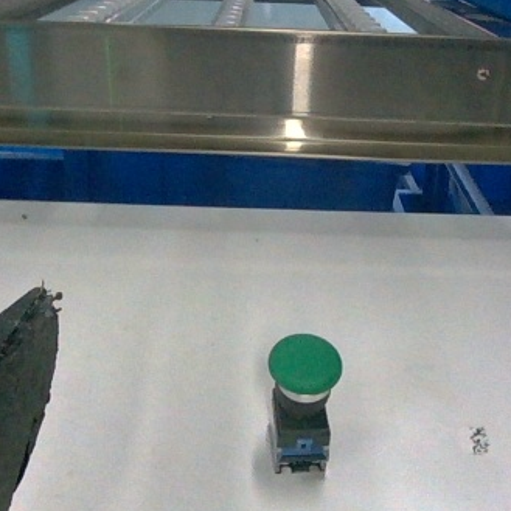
To fit around the green button at <305, 361>, the fingers should spread 36 mm.
